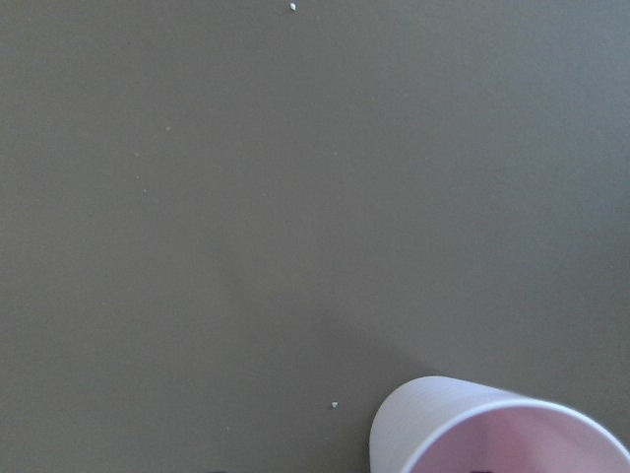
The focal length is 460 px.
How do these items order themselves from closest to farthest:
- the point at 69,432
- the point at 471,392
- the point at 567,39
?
the point at 471,392, the point at 69,432, the point at 567,39

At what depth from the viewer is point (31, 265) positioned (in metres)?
0.197

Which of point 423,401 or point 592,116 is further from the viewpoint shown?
point 592,116

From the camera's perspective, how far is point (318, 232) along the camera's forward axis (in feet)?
0.666

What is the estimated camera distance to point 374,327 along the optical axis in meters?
0.201

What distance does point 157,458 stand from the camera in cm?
19.3

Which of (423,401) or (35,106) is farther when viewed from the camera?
(35,106)

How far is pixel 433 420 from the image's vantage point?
0.512 feet

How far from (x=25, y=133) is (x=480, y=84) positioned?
0.206 metres

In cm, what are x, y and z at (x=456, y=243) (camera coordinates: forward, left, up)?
(20.5, -6.3, -0.2)

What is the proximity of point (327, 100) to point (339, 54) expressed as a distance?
0.022m

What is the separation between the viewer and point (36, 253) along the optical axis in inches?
7.78

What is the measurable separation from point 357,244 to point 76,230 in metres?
0.123

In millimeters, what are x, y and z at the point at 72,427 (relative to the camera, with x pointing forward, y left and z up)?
(193, 103, -79)

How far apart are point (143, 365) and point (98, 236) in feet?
0.193

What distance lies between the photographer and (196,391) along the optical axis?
7.71 inches

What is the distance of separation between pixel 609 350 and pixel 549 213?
67mm

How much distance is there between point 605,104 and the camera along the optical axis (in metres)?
0.213

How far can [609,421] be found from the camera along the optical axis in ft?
0.664

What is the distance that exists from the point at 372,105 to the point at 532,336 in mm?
125

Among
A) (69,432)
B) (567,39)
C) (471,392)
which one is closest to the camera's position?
(471,392)

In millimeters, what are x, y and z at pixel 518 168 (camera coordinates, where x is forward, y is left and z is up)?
(209, -93, 32)

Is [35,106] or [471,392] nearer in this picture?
[471,392]
